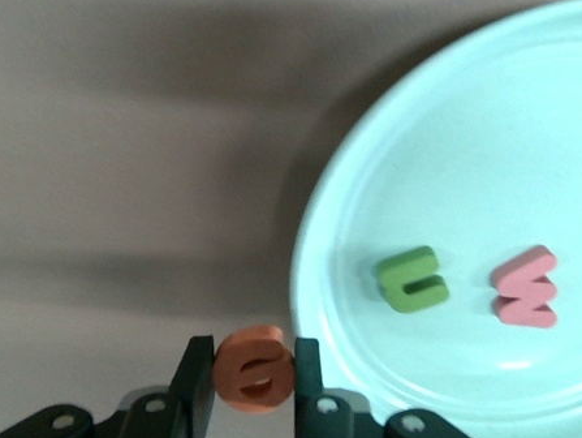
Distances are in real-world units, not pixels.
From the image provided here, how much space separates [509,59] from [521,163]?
41mm

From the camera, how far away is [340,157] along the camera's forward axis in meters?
0.156

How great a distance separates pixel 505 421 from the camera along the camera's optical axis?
0.230 m

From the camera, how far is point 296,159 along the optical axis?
186 millimetres

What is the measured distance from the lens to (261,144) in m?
0.183

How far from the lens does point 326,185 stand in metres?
0.159

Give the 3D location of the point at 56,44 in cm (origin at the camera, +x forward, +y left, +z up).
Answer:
(16.6, 7.9, 5.9)

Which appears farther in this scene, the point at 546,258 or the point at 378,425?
the point at 546,258

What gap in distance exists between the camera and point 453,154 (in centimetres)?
18.2

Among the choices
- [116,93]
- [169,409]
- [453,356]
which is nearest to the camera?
[169,409]

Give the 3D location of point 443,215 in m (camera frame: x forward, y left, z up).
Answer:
(0.193, -0.058, 0.001)

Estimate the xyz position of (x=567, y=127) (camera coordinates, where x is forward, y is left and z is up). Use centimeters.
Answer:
(18.0, -10.0, 3.3)

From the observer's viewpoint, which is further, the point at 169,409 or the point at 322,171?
the point at 322,171

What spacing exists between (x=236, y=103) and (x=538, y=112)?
0.108 meters

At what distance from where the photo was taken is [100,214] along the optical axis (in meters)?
0.192

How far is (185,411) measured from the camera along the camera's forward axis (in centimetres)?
12.7

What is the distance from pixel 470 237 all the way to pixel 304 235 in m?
0.073

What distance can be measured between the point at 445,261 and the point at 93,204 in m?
0.139

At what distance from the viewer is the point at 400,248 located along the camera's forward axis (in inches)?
7.80

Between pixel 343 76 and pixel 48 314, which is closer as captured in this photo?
pixel 343 76

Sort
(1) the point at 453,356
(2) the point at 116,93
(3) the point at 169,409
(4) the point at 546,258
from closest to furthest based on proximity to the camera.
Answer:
(3) the point at 169,409, (2) the point at 116,93, (4) the point at 546,258, (1) the point at 453,356

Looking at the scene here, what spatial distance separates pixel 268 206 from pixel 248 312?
4.9 cm

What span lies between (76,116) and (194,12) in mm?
56
